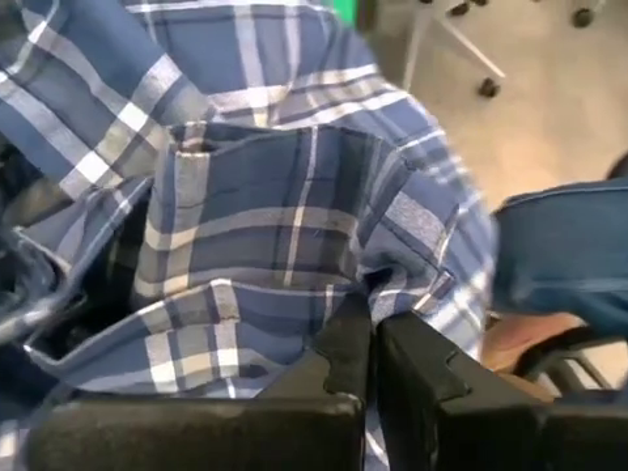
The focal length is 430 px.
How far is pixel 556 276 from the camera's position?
1.577ft

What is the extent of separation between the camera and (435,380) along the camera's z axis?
2.45 inches

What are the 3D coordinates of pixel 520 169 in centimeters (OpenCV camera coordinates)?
(67.4, -21.6, 137.8)

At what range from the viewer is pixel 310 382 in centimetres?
6.2

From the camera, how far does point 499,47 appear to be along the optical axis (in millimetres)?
1580

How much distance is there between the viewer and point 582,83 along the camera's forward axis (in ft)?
5.20

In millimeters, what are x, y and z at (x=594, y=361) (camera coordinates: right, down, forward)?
(672, 302, 997)

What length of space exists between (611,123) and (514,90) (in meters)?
0.39

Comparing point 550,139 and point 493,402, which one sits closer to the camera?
point 493,402

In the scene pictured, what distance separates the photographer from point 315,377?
0.207ft

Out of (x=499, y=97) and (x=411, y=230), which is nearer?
(x=411, y=230)

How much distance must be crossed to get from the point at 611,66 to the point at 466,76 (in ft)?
2.14

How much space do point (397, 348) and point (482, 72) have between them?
166.9cm

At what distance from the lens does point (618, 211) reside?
1.593 feet

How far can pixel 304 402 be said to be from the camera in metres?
0.04

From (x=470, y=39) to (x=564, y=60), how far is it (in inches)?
15.29

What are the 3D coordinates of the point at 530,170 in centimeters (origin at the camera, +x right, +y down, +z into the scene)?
(71.1, -21.2, 138.3)

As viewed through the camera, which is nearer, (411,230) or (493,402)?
(493,402)

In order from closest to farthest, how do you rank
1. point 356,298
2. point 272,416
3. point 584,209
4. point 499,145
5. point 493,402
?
1. point 272,416
2. point 493,402
3. point 356,298
4. point 584,209
5. point 499,145

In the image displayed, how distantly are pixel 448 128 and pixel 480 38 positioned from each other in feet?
1.54

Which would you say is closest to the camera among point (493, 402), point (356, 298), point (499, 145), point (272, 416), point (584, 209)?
point (272, 416)

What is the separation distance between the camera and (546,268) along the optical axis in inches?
19.25

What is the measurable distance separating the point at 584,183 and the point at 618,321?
6.39 inches
